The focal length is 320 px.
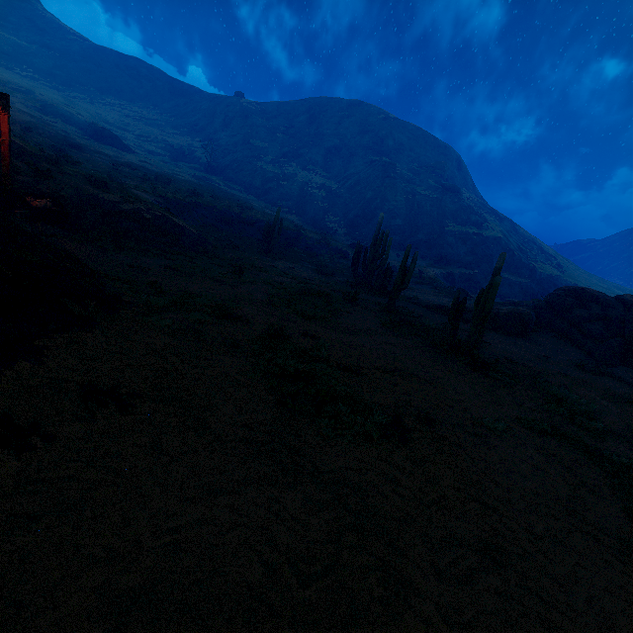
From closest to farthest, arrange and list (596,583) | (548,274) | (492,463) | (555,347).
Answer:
1. (596,583)
2. (492,463)
3. (555,347)
4. (548,274)

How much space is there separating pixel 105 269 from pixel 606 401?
17.6m

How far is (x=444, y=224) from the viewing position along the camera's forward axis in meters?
55.7

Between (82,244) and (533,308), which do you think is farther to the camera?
(533,308)

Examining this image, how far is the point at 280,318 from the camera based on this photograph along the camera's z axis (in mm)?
10758

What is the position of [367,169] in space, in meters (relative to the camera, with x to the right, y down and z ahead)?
(11.13, -32.11, 69.19)

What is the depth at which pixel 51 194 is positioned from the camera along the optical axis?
15.0 metres

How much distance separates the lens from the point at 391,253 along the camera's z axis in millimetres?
49875

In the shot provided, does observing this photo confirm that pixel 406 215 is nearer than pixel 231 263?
No

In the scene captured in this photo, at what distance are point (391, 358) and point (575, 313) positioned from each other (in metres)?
17.0

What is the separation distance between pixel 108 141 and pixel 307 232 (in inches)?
1476

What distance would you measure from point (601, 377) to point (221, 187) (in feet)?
186

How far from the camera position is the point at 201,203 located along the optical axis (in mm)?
31562

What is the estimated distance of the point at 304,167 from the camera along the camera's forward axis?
72.2m

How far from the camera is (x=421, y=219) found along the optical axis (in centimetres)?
5634

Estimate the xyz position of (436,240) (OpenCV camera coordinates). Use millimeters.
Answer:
(19827, -12484, 52219)

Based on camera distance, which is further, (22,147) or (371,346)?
(22,147)

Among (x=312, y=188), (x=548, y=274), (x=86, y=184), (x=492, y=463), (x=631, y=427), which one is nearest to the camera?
(x=492, y=463)

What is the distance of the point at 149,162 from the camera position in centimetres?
5012

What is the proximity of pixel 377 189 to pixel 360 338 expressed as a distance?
58.1m

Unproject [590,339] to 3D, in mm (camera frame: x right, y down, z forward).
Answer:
(15528, 1315, 17906)

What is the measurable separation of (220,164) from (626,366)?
71993 millimetres

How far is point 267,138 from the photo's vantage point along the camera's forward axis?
77562mm
